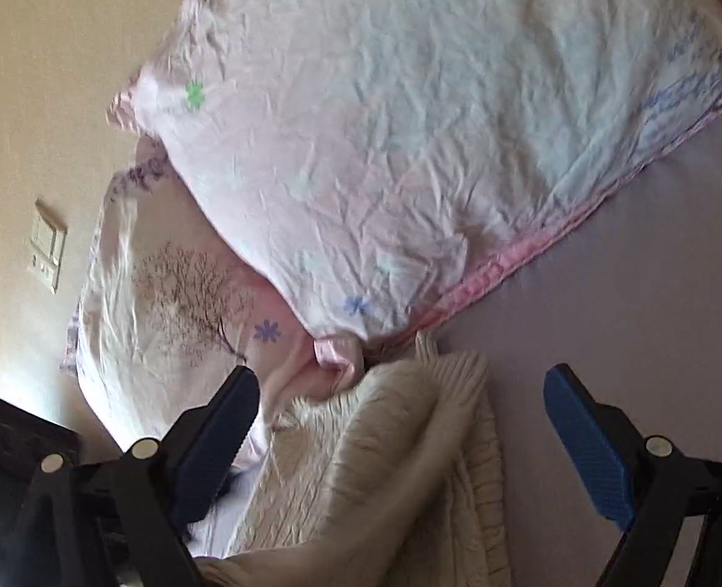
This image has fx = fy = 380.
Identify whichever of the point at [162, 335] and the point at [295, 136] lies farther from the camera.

The point at [162, 335] is farther.

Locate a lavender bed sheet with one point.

[711, 268]

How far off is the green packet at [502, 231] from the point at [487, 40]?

This photo doesn't show any green packet.

